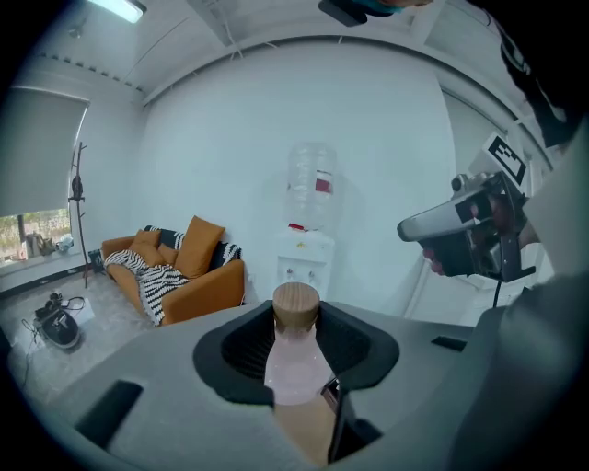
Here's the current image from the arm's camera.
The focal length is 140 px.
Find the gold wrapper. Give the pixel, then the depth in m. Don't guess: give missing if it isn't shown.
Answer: missing
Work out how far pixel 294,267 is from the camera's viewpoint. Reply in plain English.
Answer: In camera coordinates, pixel 294,267 has a depth of 0.696 metres.
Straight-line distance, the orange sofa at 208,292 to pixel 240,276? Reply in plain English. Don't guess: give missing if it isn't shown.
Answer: Going straight from the orange sofa at 208,292 to pixel 240,276 covers 0.372 metres.
